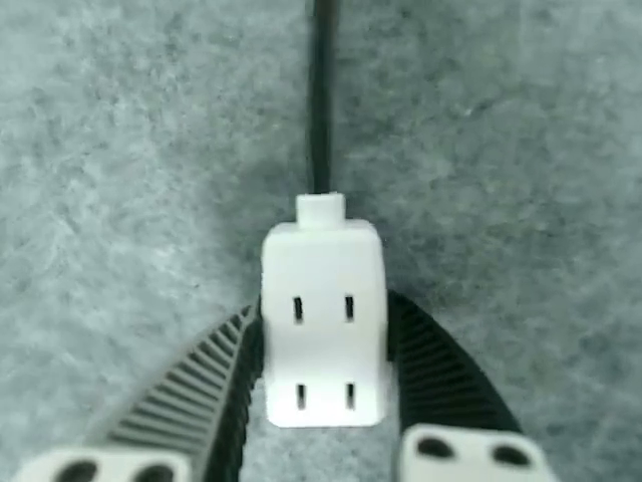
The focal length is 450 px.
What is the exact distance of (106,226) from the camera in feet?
0.403

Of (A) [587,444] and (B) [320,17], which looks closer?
(B) [320,17]

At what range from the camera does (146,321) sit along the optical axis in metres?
0.128

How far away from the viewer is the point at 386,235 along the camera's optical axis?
12.0 centimetres

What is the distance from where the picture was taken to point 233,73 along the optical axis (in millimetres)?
113

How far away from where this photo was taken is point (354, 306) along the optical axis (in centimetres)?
10.6

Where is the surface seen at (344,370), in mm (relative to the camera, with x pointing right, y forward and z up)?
(6, 108, -31)

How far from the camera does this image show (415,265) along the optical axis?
0.121 m

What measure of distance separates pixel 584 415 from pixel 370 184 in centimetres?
8.9

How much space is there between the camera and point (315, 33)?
110 millimetres

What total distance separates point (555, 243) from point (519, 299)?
1.7 cm

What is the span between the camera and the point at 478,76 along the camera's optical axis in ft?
0.362

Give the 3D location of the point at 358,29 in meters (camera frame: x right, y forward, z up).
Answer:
(0.010, 0.109, 0.051)

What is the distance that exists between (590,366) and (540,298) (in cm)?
2.5

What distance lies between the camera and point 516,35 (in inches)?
4.26

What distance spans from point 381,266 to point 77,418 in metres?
0.103

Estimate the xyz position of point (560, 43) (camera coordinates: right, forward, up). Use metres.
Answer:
(0.057, 0.108, 0.047)

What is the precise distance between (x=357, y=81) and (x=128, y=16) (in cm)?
5.8

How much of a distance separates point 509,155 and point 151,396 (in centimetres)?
9.9
